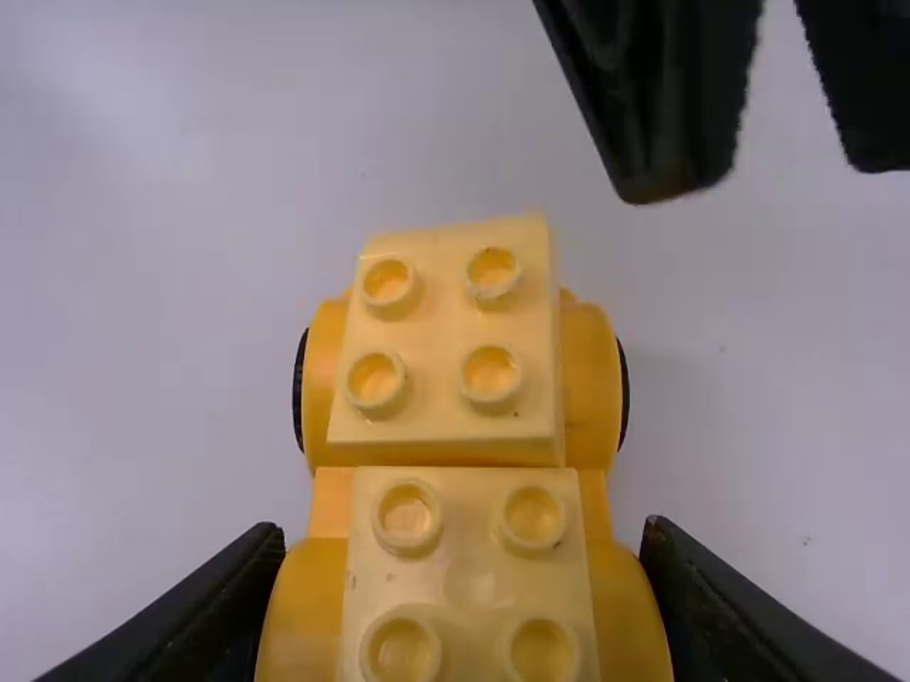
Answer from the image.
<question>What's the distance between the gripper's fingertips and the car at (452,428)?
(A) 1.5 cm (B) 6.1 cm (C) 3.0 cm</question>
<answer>(C) 3.0 cm</answer>
